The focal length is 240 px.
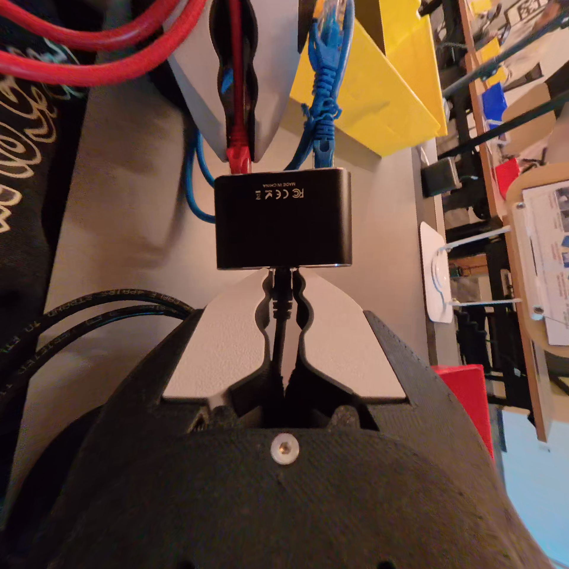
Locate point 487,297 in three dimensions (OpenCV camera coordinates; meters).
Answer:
(3.098, 0.206, 3.641)

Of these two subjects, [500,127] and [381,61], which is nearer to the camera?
[381,61]

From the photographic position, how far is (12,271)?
12.3cm

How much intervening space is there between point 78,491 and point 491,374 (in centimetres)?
248.5

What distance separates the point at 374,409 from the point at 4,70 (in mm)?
159

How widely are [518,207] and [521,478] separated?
4827 millimetres

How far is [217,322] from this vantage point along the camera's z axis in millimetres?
88

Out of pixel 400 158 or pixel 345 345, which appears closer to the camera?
pixel 345 345

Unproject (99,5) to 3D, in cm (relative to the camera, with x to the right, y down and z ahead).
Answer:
(-13.5, -20.3, 17.4)

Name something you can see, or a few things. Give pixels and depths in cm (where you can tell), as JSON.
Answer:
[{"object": "pale table", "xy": [123, 184], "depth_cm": 17.0}, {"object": "yellow bin", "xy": [378, 101], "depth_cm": 30.6}, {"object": "white plate", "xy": [435, 274], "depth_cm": 54.3}, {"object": "black cord", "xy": [281, 303]}]

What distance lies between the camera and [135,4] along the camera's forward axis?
187 millimetres

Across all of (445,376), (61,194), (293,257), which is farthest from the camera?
(445,376)

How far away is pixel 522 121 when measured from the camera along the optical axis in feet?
3.870

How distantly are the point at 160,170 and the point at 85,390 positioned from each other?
0.161m

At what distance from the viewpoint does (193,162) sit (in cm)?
20.5

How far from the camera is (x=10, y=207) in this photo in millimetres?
124

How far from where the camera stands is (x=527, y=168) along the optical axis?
1615 mm

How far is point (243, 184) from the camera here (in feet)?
0.404
